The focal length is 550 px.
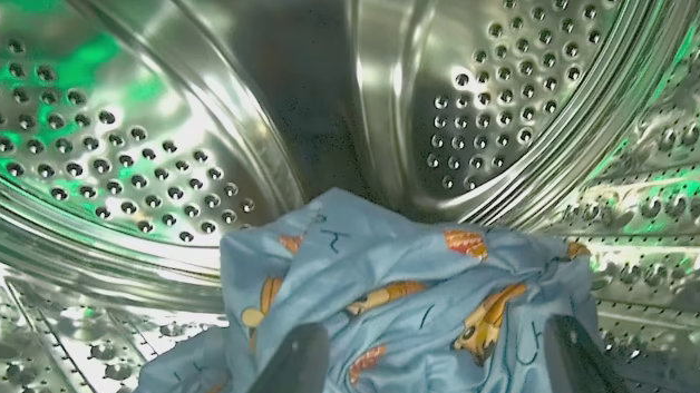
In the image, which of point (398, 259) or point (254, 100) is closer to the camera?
point (398, 259)

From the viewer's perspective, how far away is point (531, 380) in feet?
0.711

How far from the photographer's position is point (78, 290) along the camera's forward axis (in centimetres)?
37.8

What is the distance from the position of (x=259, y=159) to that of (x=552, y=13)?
0.705ft

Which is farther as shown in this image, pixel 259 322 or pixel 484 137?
pixel 484 137

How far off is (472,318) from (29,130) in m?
0.299

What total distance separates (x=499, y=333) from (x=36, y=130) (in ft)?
1.017

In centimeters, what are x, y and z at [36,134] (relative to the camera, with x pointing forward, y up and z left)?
(37.5, 3.7, 19.1)

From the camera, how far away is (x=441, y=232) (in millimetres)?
242

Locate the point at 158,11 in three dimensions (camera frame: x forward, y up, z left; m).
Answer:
(0.339, 0.104, 0.106)

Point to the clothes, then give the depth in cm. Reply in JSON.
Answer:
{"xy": [418, 293], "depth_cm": 22.7}

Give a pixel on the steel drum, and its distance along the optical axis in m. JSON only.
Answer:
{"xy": [17, 105], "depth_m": 0.366}

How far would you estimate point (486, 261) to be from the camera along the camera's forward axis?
241 millimetres

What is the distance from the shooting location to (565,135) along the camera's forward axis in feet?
1.233

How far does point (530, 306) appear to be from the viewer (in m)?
0.225

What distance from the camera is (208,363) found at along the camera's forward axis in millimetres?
309

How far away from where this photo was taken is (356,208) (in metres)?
0.258

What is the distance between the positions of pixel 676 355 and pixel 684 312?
23mm
